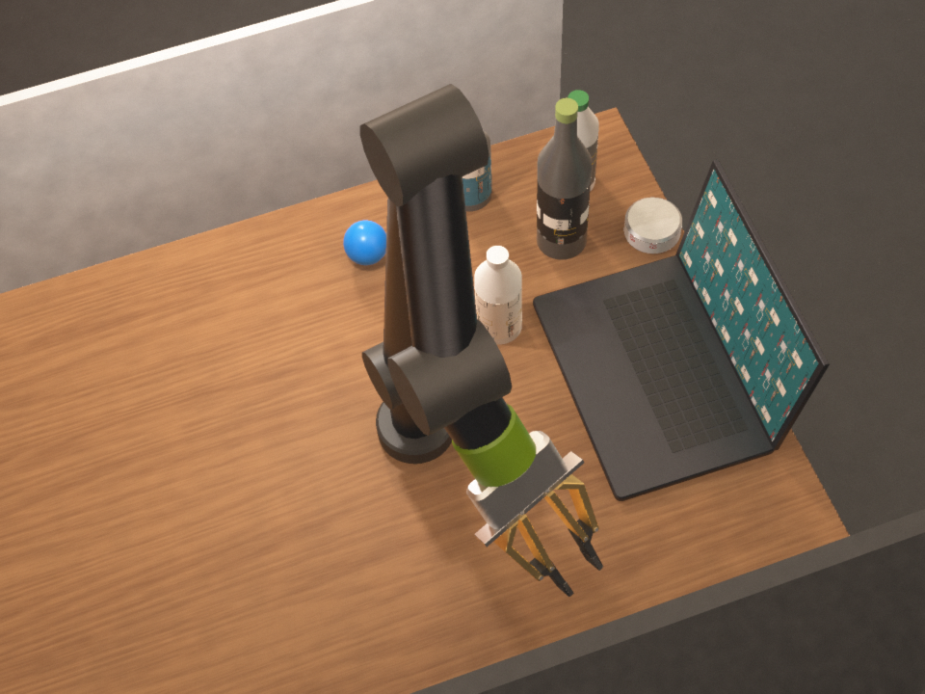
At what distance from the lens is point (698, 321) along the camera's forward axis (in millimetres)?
2044

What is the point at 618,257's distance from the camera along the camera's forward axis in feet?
6.959

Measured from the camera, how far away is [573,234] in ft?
6.803

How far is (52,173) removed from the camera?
2329 mm

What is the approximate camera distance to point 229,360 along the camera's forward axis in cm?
205.2

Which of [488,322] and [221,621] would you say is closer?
[221,621]

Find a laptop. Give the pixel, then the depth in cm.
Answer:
(686, 353), 201.6 cm

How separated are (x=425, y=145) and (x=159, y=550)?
2.859ft

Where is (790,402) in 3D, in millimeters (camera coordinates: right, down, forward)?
(429, 73, 1860)

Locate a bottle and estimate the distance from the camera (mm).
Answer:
[563, 187], 1973 mm

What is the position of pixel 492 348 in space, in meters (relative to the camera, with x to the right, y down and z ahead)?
(0.028, 0.001, 1.320)

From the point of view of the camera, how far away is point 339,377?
79.97 inches

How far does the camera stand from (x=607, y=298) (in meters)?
2.070

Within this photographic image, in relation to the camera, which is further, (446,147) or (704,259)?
(704,259)

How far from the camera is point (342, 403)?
200.9 centimetres

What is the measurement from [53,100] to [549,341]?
86.2cm

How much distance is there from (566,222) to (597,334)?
0.168 meters

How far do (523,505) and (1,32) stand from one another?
2345 mm

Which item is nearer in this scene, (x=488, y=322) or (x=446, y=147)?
(x=446, y=147)
